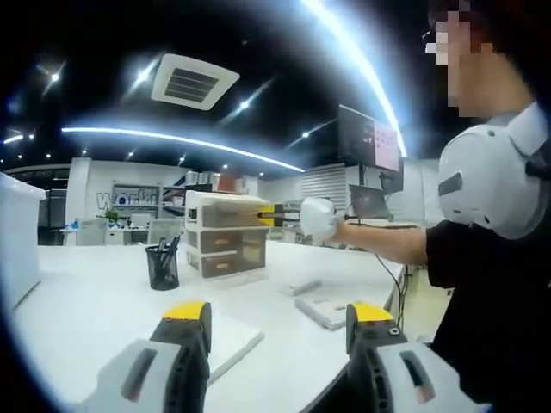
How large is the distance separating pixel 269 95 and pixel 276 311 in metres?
2.91

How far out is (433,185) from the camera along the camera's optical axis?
124.77 inches

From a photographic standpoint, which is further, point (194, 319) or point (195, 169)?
point (195, 169)

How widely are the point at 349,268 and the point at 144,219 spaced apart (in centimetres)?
370.0

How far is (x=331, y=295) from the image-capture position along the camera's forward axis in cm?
37.4

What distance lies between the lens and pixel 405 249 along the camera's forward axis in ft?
1.21

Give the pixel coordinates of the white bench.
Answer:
[95,301]

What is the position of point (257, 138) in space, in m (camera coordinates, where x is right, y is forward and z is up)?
(-0.482, 3.808, 1.807)

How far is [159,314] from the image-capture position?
9.53 inches

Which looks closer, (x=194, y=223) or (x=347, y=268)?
(x=194, y=223)

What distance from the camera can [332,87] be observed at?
2.06m

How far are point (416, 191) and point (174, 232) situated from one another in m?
4.99

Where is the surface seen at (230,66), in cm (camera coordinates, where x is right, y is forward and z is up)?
(-59.7, 157.6, 186.1)

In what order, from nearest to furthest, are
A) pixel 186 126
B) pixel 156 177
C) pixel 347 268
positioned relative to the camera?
pixel 347 268, pixel 186 126, pixel 156 177

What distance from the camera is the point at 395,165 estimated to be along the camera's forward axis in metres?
1.09

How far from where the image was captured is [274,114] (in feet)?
9.47

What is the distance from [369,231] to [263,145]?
4.22 meters

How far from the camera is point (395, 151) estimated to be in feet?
3.55
